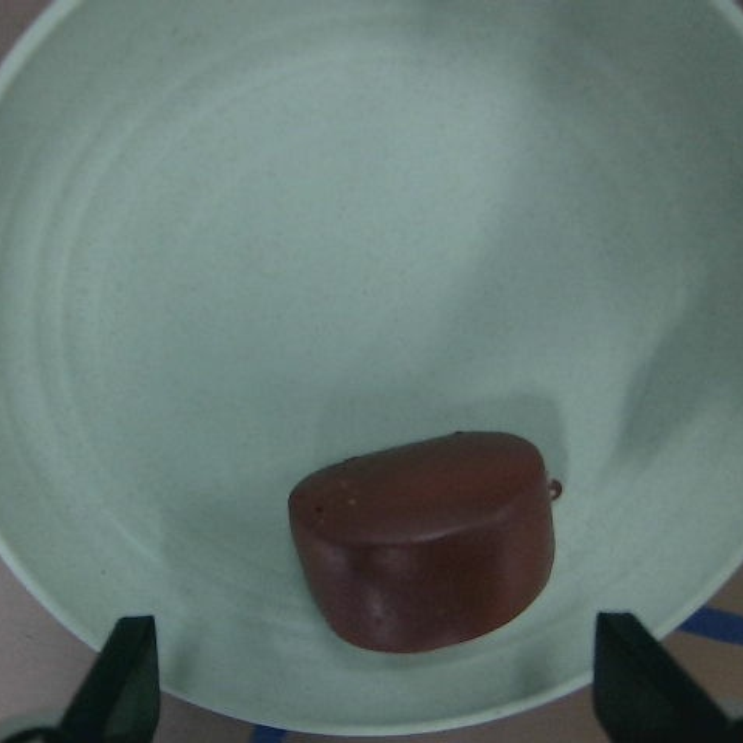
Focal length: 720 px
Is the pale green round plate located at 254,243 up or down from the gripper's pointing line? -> up
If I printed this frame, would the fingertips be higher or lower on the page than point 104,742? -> higher
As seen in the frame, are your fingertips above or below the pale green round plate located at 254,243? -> below
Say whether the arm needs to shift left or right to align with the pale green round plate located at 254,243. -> left
